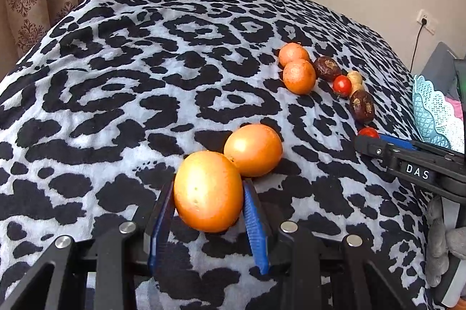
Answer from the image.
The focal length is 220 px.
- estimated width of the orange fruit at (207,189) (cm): 3.5
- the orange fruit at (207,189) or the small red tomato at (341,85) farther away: small red tomato
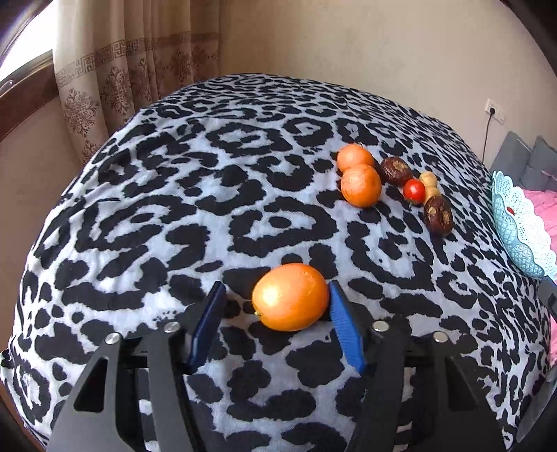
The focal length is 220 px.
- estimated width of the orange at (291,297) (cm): 3.9
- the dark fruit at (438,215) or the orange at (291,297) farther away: dark fruit
